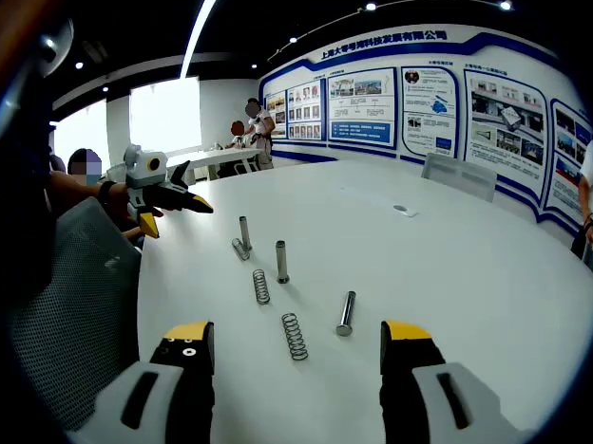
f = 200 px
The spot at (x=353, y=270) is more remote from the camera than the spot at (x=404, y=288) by 4.2 centimeters.
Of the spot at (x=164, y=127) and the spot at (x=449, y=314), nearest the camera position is the spot at (x=449, y=314).
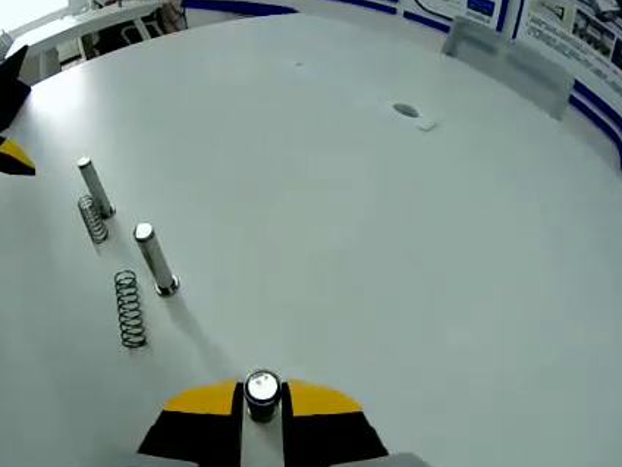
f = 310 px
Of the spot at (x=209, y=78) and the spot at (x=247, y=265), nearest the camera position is the spot at (x=247, y=265).
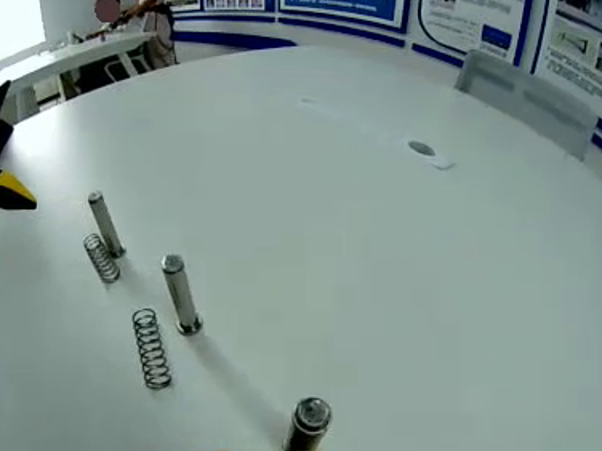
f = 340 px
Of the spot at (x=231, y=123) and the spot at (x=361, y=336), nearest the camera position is the spot at (x=361, y=336).
